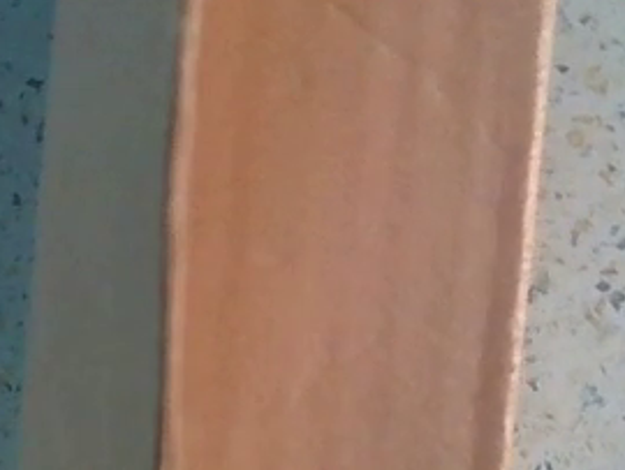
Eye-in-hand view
Input: From this vantage point, how far off is the surface at <84, 153>?
Output: 7.6cm
Input: If I'm looking through this camera, how far away is the surface at <31, 142>?
Output: 18.2cm
Input: What's the camera depth reading for the surface at <262, 290>?
Output: 6.7cm
